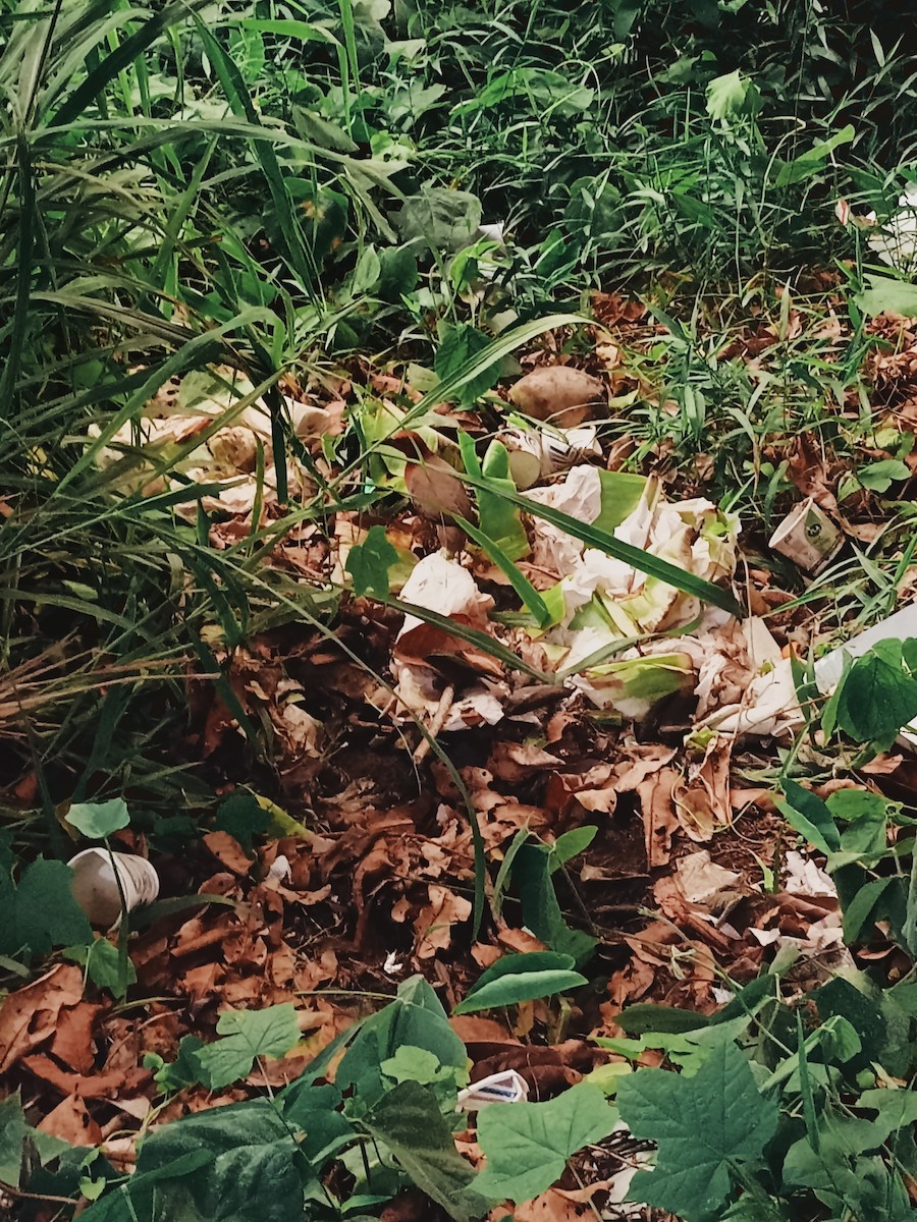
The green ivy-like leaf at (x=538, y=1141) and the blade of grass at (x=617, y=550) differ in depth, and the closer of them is the green ivy-like leaf.
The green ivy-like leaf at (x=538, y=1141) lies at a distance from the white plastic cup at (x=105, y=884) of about 0.43m.
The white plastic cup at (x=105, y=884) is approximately 0.06m in width.
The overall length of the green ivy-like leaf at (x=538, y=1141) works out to 0.10m.
